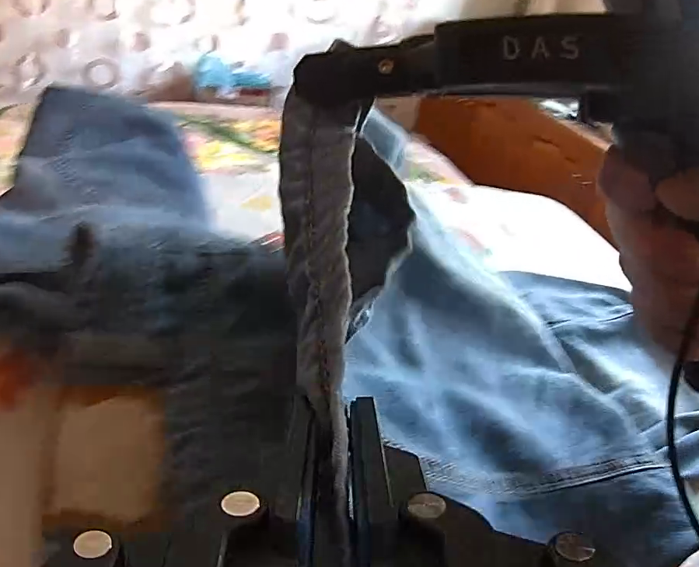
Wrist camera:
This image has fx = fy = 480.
The distance between the camera and point [236, 537] comes out to 6.6 cm.
Looking through the camera, point [86, 93] is about 35.2 cm away.
The distance between the lens and point [496, 506] is 19.1 cm.
